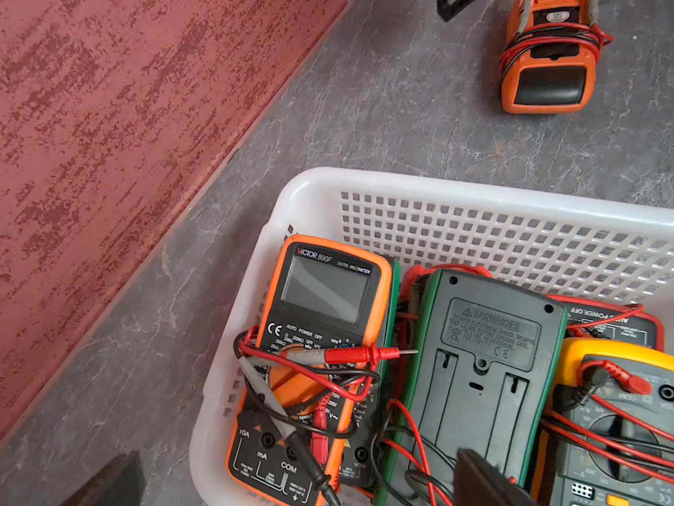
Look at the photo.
Operator: gripper to the white basket seen at (673, 260): go left or go right?
Robot: Right.
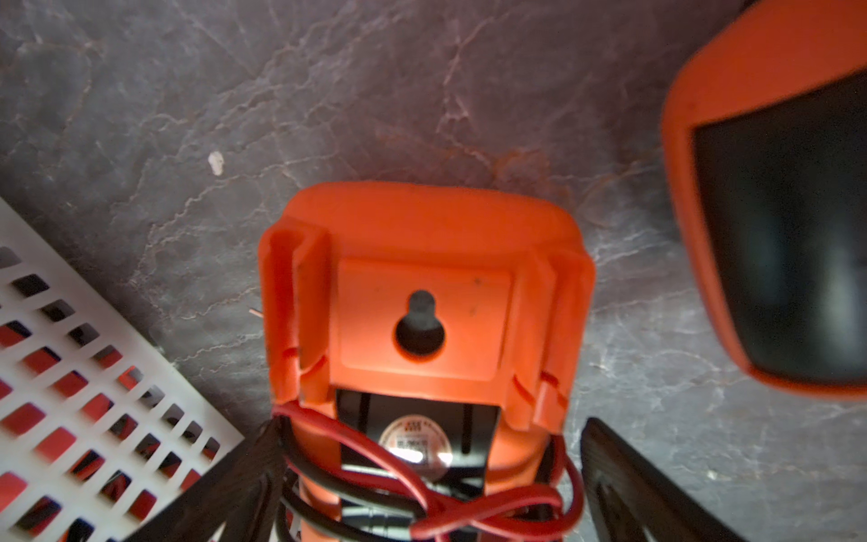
Operator: gripper to the white basket seen at (133, 392): go left or go right?
Robot: Left.
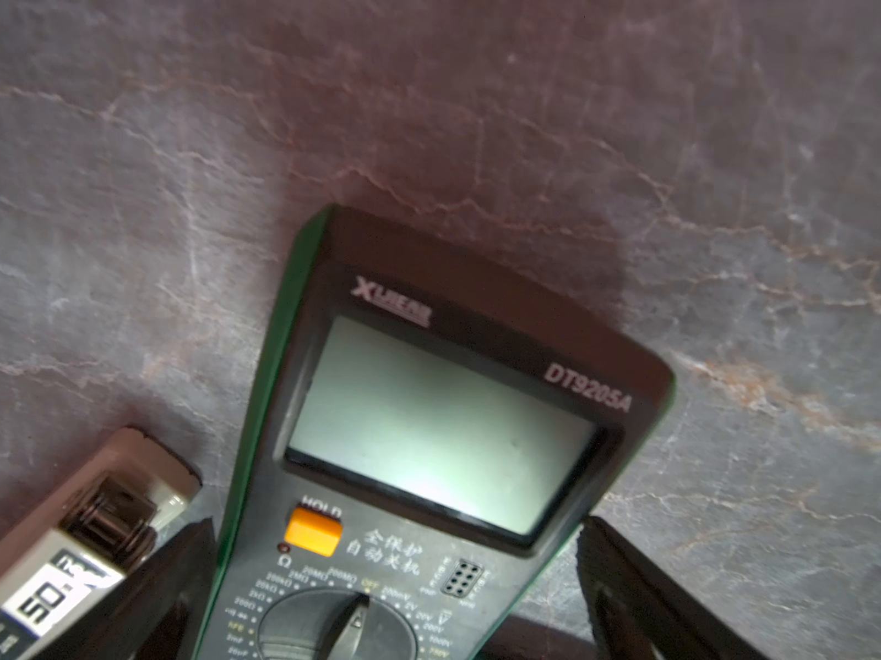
Operator: gripper to the green multimeter seen at (453, 411): go left or go right?
Robot: Right.
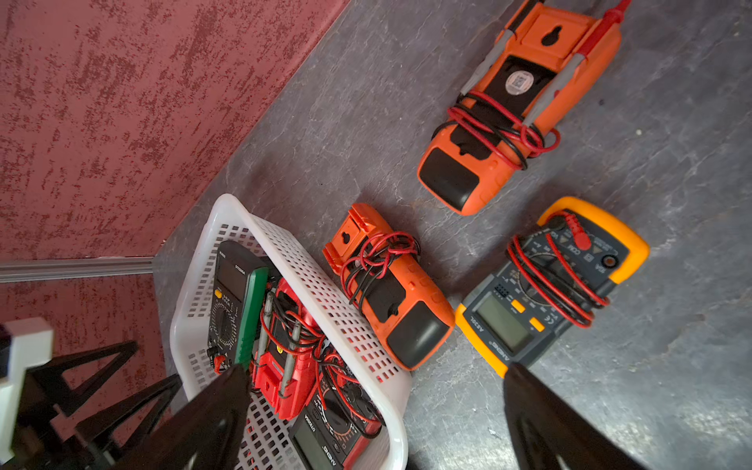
Operator: gripper to the white basket seen at (267, 451): go left or go right?
Robot: Left.
